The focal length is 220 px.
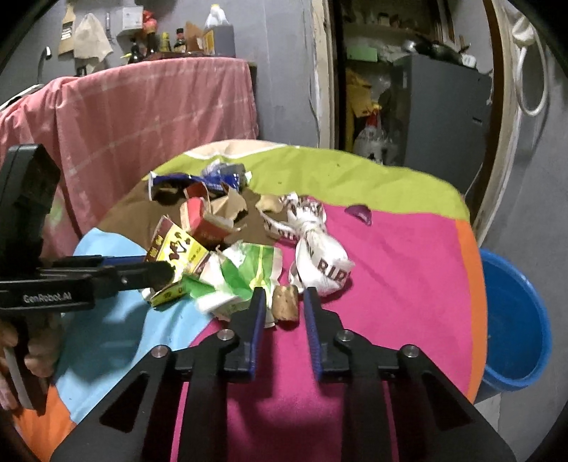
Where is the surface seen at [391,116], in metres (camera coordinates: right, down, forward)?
(0.747, -0.816, 1.187)

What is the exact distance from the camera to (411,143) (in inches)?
33.59

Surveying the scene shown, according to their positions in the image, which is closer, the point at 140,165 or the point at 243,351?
the point at 243,351

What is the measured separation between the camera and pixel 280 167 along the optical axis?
32.0cm

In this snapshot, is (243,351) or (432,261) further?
(432,261)

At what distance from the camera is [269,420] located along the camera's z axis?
0.082 meters

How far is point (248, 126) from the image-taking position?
2.010 feet

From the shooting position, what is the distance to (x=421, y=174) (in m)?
0.241

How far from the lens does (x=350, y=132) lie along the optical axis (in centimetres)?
143.3

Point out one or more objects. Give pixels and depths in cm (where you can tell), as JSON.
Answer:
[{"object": "blue tub", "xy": [515, 320]}, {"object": "white knotted bag", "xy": [316, 256], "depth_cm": 13.5}]

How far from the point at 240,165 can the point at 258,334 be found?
216mm

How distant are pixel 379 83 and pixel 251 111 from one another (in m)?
1.349

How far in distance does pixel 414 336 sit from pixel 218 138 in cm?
55.8

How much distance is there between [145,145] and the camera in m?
0.326

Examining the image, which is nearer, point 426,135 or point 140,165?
point 140,165

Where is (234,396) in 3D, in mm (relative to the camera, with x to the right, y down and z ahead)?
(-25, 85, 92)

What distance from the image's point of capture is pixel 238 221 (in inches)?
8.46

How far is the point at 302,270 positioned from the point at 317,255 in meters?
0.013
